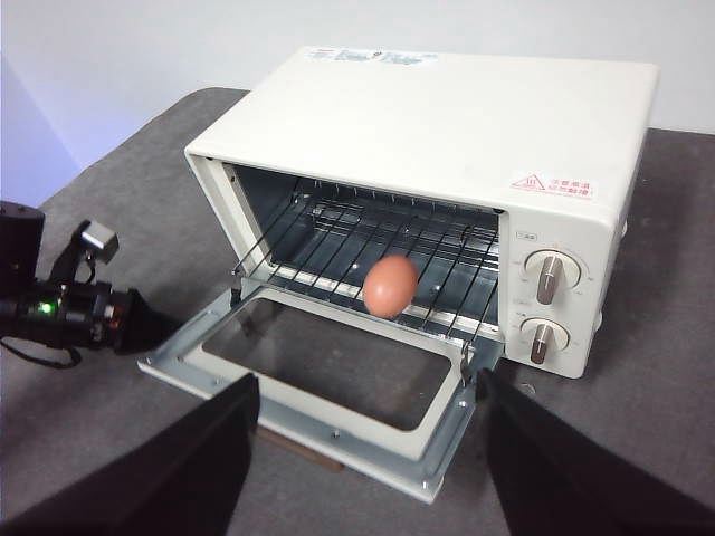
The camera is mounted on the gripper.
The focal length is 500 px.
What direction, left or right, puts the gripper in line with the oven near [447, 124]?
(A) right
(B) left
A
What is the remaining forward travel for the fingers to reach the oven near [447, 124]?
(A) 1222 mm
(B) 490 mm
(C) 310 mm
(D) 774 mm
C
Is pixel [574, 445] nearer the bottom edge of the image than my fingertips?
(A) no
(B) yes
B
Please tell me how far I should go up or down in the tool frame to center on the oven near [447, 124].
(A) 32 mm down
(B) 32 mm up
B
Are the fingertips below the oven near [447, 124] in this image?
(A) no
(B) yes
B
